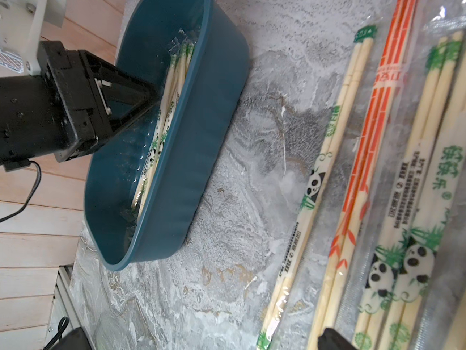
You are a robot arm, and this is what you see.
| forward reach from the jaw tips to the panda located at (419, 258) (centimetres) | 3 |
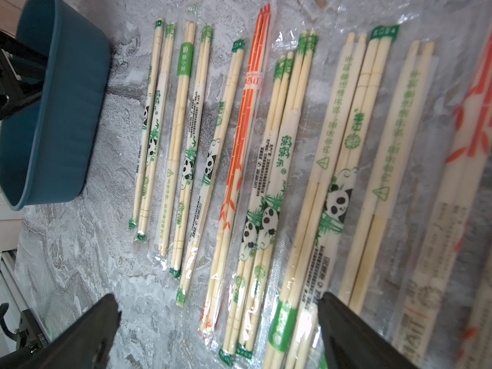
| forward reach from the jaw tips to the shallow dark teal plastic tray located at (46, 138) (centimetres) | 17 |
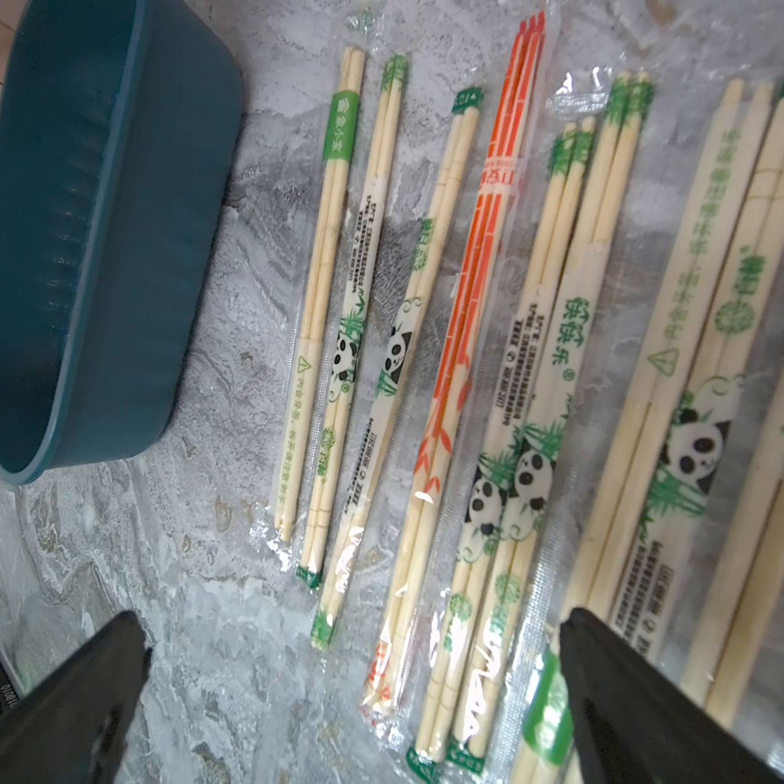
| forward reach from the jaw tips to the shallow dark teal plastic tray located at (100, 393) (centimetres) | 12 |
